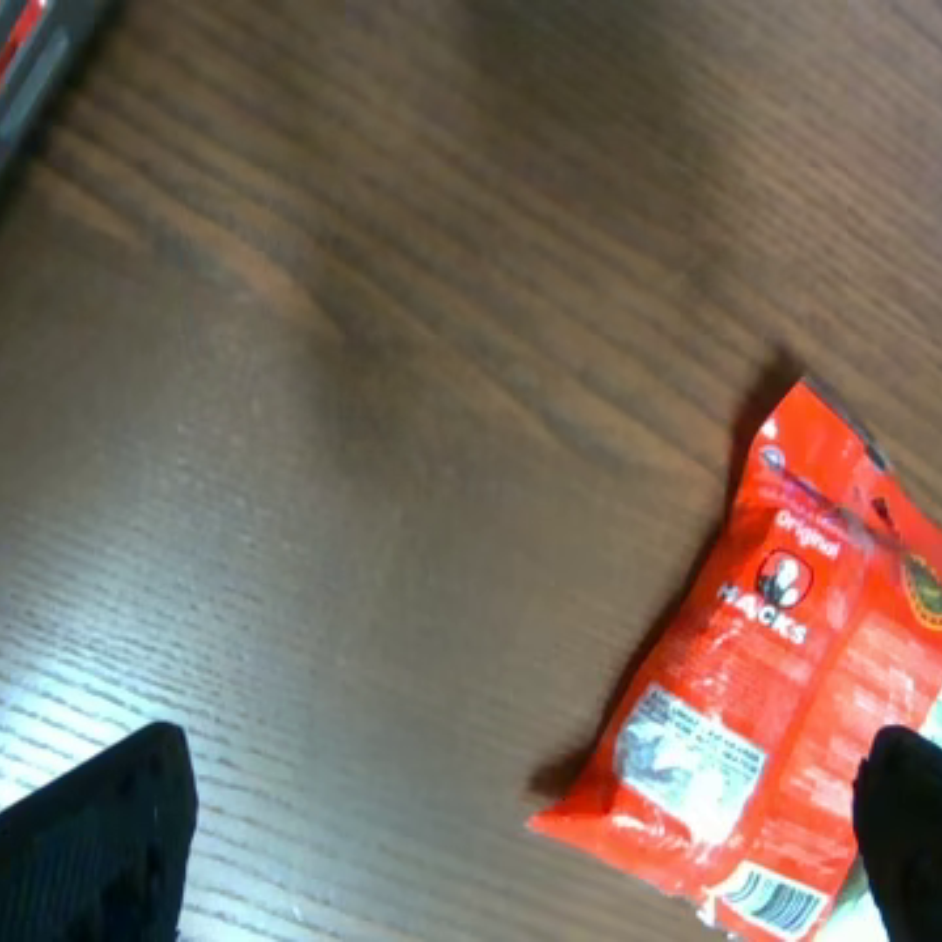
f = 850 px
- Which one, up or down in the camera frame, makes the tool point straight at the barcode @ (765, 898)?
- down
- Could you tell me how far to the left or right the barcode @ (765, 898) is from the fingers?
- right: 0.079 meters
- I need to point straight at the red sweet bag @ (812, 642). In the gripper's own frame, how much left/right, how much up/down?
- right: 0.091 meters, then down: 0.091 meters
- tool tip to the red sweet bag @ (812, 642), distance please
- 0.192 meters
